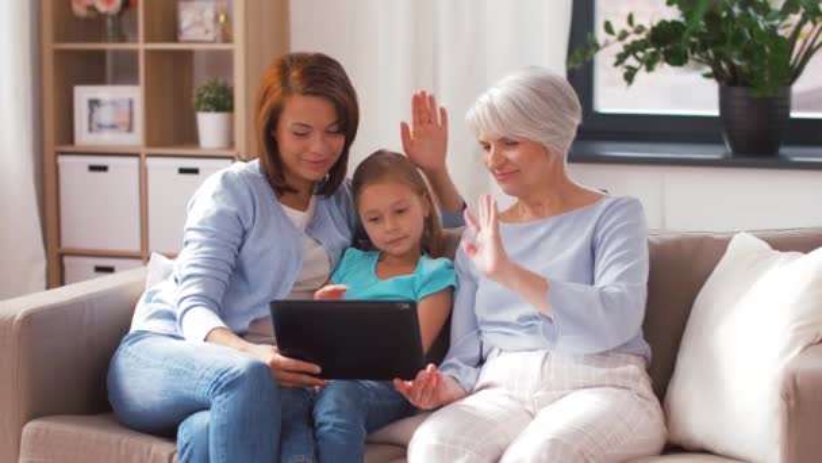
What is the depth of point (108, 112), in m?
4.258
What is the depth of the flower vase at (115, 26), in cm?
430.1
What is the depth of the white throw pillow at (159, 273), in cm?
276.6
